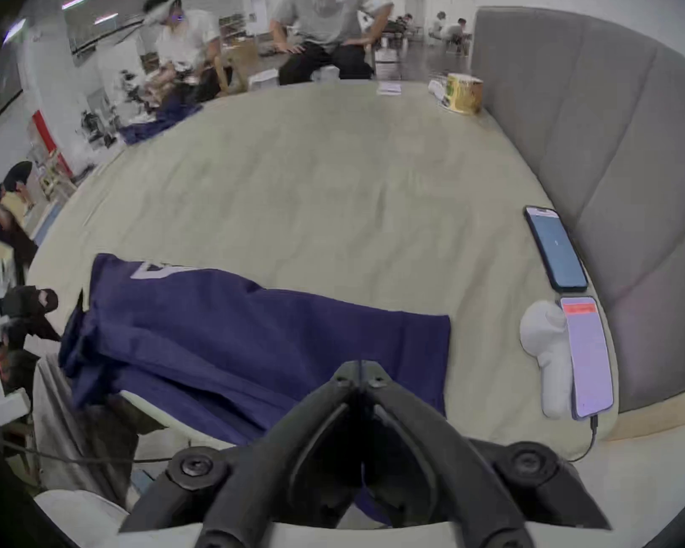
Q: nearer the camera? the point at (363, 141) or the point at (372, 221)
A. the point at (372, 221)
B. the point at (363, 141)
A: A
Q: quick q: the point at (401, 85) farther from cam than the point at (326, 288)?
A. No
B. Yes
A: B
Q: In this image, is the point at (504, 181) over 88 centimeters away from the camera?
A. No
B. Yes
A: A
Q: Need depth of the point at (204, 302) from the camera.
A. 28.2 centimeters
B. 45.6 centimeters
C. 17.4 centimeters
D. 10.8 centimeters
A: A
